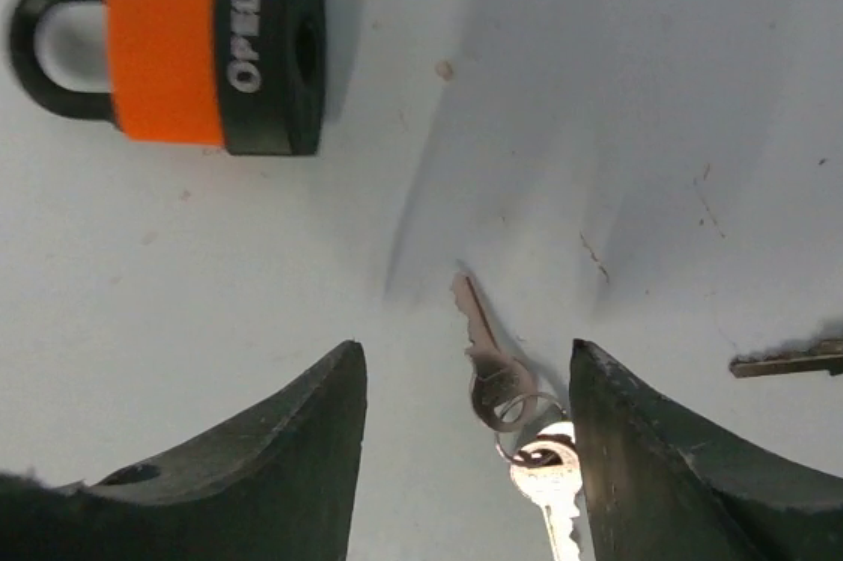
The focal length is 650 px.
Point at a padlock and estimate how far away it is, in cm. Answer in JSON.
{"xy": [214, 0], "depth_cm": 12.7}
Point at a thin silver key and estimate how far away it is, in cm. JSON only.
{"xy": [550, 482], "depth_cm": 16.7}
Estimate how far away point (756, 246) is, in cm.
15.4
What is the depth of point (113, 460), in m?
0.176
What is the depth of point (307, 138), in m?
0.142
